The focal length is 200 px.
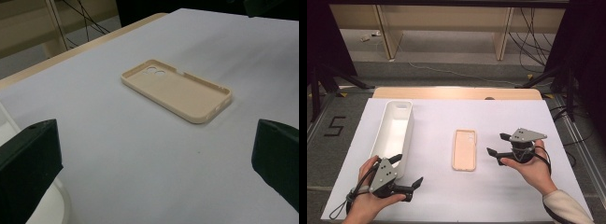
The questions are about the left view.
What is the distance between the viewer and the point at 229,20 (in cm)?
53.1

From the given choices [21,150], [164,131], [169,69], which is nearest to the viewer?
[21,150]

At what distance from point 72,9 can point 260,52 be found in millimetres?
1653

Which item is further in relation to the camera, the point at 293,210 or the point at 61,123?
the point at 61,123

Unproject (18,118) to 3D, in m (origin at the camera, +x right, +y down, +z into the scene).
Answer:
(-0.199, 0.009, 0.296)

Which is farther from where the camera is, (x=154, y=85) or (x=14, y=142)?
(x=154, y=85)

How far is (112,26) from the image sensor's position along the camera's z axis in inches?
75.79

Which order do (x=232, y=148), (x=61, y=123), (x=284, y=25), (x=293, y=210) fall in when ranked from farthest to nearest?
1. (x=284, y=25)
2. (x=61, y=123)
3. (x=232, y=148)
4. (x=293, y=210)

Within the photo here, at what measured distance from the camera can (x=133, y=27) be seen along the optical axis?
62.1 centimetres

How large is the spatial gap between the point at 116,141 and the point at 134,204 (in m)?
0.083

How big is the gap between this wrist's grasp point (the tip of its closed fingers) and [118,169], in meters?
0.123

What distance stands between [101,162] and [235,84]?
23.2 cm

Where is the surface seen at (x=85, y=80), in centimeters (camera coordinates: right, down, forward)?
(-11.7, -5.7, 36.4)

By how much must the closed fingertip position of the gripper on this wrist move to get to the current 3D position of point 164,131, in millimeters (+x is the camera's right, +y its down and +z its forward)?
(14, 16, 141)

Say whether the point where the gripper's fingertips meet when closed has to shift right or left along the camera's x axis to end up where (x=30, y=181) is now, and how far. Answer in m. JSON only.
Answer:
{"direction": "left", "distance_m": 0.045}

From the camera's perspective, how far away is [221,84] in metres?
0.322

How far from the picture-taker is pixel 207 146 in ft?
0.764

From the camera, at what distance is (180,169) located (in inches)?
8.36

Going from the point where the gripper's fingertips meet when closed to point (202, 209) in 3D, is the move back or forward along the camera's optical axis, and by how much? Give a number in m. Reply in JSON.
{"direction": "forward", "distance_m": 0.066}

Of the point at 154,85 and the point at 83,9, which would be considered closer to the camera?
the point at 154,85

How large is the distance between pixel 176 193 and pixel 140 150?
0.064 metres

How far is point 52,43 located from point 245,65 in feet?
6.184

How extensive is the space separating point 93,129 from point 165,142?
0.098 metres

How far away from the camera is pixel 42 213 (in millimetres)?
185

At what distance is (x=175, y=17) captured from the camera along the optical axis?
1.943ft

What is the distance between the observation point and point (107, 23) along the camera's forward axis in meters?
1.878

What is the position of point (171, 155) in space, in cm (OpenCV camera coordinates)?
(2.4, 4.8, 22.7)
